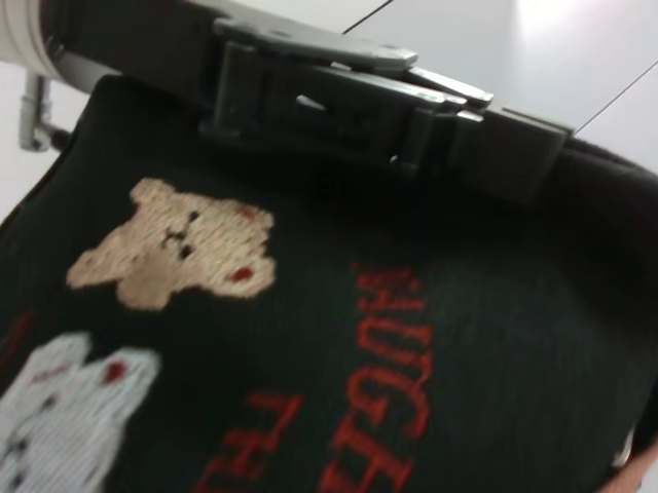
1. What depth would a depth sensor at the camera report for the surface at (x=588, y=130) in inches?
29.8 inches
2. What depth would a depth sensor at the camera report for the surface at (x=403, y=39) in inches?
37.5 inches
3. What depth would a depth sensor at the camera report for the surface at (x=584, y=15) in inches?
35.0 inches
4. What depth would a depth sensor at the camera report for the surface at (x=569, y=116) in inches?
30.6 inches
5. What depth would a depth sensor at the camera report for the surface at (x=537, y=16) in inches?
35.9 inches
